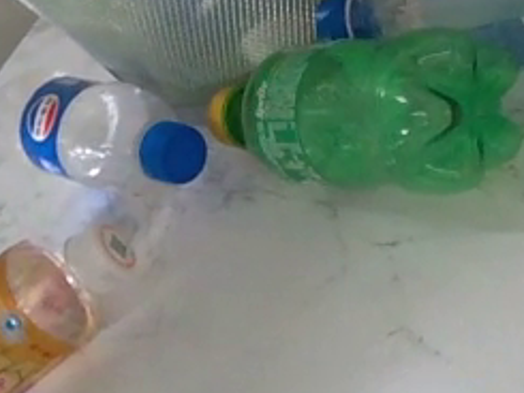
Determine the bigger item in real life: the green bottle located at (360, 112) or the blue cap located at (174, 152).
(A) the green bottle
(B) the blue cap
A
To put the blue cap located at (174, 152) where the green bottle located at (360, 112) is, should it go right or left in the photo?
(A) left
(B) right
B
